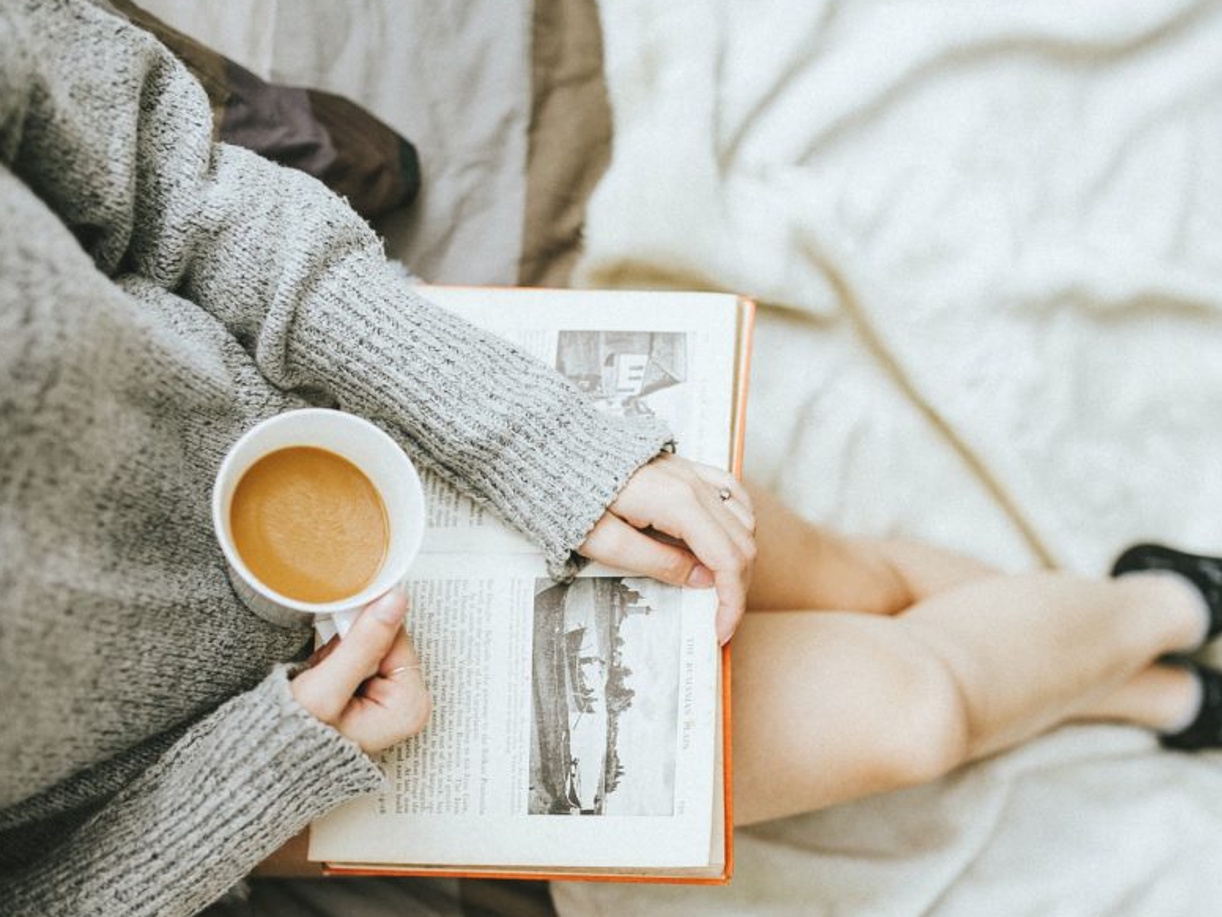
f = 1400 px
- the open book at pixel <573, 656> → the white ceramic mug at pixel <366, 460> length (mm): 139
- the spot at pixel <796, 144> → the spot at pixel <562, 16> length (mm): 173
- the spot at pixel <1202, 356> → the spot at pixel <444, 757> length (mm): 594
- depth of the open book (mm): 674
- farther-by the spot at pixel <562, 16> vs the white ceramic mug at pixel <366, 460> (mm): 294
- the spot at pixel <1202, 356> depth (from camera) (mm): 963
